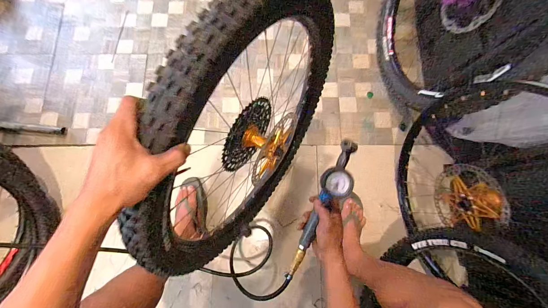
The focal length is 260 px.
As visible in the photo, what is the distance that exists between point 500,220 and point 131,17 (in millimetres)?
1484

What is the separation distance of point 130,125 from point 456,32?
0.959 meters

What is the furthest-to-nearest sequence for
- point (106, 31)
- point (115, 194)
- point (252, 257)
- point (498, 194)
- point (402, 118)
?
point (106, 31)
point (402, 118)
point (252, 257)
point (498, 194)
point (115, 194)

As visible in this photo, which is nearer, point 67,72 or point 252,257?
point 252,257

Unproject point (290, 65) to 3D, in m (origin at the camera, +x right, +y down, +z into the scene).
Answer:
(0.070, -0.367, 1.060)

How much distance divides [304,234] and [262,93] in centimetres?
69.1

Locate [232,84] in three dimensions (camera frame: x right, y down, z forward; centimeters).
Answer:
(-17.4, -28.9, 106.0)

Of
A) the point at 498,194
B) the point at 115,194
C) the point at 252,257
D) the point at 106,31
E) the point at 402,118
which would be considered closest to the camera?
the point at 115,194

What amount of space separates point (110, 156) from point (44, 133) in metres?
1.039

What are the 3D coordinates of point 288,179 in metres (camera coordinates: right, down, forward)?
(0.055, 0.096, 0.965)

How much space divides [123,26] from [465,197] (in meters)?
1.412

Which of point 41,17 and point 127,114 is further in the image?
point 41,17

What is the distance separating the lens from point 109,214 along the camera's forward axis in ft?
0.927

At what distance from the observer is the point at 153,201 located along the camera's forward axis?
346 mm

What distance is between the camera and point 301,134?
91.5 cm

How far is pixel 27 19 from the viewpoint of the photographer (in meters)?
1.139

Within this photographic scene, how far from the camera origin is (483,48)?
0.712 metres

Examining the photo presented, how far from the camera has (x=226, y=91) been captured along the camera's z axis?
3.473ft

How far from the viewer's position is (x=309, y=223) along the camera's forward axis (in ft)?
1.830

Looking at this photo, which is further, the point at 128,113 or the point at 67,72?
the point at 67,72

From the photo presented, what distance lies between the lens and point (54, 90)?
3.503 ft

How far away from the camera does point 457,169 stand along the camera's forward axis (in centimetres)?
67.4

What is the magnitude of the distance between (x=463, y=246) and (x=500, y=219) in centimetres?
9.9
